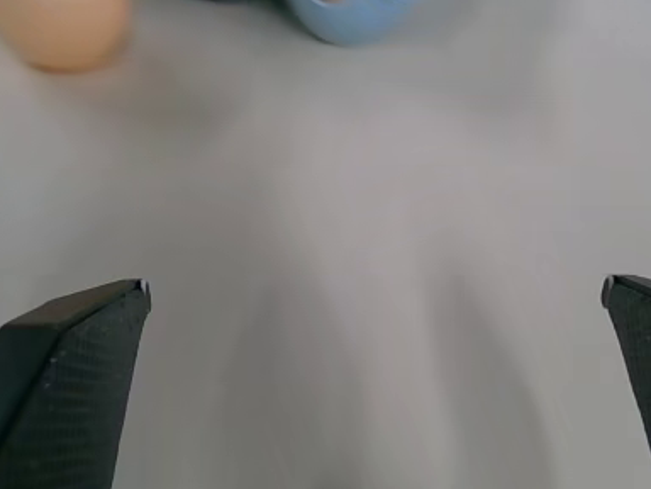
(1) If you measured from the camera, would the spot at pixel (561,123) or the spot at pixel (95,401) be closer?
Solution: spot at pixel (95,401)
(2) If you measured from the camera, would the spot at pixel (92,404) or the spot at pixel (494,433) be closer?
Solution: spot at pixel (92,404)
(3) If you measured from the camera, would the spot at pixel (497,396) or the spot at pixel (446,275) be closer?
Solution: spot at pixel (497,396)
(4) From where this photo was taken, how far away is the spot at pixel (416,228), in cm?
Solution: 17.5
